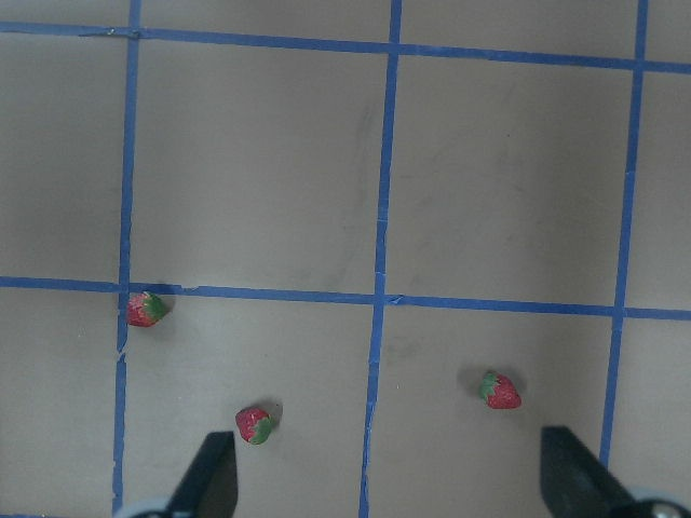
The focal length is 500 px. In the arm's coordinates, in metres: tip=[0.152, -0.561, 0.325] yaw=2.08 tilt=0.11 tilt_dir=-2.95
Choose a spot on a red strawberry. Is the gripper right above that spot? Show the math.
Red strawberry: pixel (498, 391)
Spot straight below the gripper: (352, 320)
Offset right in the picture ~ 0.133 m
Offset up in the picture ~ -0.065 m
Picture right, in the arm's axes = (cos(yaw), sin(yaw)) = (cos(2.08), sin(2.08)) = (-0.487, 0.873)
Picture up, in the arm's axes = (-sin(yaw), cos(yaw)) = (-0.873, -0.487)
Move = offset right * picture right + offset up * picture up = 0.133 * (-0.487, 0.873) + (-0.065) * (-0.873, -0.487) = (-0.008, 0.148) m
Goal = tip + move = (0.152, -0.561) + (-0.008, 0.148) = (0.144, -0.413) m
Distance to move = sqrt((-0.008)**2 + 0.148**2) = 0.148 m
Lined up (within 0.02 m)? 0.148 >= 0.02, so no
